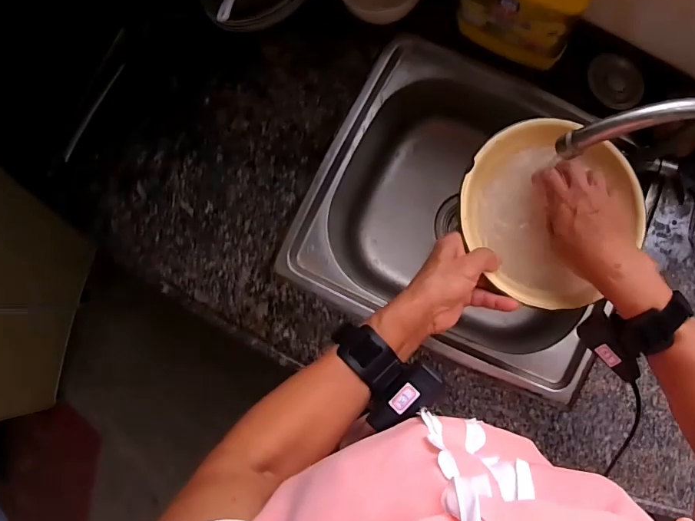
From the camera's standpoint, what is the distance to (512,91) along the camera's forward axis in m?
0.585

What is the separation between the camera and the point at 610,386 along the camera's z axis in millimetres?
505

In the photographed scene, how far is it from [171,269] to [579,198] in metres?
0.501

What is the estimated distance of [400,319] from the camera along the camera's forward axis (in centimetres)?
39.3

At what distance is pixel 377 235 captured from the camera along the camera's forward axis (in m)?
0.720

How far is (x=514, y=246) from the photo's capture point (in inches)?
17.45

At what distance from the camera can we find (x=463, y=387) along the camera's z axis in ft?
1.765

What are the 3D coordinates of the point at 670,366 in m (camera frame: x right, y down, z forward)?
(0.249, 0.089, 0.304)

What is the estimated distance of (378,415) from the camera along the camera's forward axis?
372 millimetres

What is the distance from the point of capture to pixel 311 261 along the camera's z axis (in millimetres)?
591

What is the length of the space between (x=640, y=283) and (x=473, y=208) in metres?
0.178

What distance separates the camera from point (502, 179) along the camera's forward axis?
0.445 m

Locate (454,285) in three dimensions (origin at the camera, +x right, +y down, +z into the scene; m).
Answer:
(0.090, 0.022, 0.394)

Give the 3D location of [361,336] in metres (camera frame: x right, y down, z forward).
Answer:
(0.011, 0.062, 0.383)
